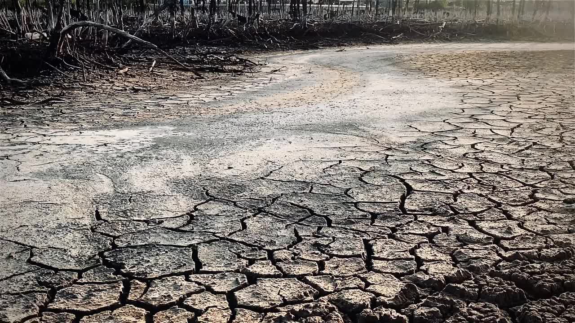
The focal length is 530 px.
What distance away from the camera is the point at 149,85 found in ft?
24.3

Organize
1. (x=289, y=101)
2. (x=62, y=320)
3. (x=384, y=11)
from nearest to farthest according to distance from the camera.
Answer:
(x=62, y=320) < (x=289, y=101) < (x=384, y=11)

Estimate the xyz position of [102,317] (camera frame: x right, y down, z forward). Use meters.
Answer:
(-0.68, 0.58, 1.95)

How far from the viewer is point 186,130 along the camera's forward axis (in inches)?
189

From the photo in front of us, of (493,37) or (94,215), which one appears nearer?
(94,215)

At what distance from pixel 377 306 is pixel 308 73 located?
712cm

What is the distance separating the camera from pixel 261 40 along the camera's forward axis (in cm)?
1355

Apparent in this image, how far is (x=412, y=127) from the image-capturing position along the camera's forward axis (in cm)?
480

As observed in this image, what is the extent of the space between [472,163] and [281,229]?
1.71 metres

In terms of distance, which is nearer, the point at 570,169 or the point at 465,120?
the point at 570,169

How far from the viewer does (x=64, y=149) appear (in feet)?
13.5

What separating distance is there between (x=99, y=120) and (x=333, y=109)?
2.40 m

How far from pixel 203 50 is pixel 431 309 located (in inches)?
406

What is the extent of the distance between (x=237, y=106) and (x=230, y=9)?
9.71 metres

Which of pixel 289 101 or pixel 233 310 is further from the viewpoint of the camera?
pixel 289 101

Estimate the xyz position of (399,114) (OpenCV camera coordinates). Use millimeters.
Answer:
(1139, -479, 5398)

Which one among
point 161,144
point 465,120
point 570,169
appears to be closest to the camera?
point 570,169

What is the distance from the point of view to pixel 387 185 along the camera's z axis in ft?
10.9

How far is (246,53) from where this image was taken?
39.4ft

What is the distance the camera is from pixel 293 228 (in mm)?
2717

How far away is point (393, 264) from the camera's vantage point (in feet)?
7.67

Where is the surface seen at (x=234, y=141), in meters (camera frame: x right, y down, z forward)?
(-0.44, -0.16, 4.36)

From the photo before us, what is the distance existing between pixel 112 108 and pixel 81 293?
4.03m
